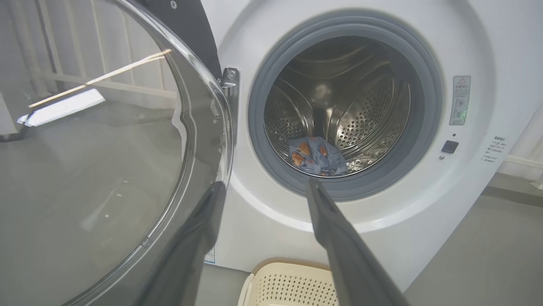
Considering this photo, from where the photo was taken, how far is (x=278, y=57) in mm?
331

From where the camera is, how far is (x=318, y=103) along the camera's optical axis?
0.69m

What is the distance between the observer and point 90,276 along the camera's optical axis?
0.21m

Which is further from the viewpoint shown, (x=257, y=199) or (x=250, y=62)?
(x=257, y=199)

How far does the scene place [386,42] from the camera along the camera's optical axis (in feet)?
0.98

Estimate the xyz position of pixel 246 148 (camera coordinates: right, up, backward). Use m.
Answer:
(-0.051, 0.029, -0.411)

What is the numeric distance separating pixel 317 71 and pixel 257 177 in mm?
413

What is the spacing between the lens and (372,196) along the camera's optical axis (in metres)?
0.43

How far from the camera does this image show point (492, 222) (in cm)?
95.8

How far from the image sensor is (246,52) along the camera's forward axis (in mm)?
333

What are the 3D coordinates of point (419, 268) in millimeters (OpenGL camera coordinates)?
(356, -253, -487)

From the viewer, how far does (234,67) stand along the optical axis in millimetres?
345

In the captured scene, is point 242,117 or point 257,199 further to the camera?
point 257,199

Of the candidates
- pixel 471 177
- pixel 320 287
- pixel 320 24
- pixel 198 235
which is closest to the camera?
pixel 198 235

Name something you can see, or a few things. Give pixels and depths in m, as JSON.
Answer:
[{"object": "clothes", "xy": [316, 154], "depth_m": 0.585}]

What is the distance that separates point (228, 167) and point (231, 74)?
191mm

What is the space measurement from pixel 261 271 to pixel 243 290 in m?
0.07

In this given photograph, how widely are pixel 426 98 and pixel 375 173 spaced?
160mm
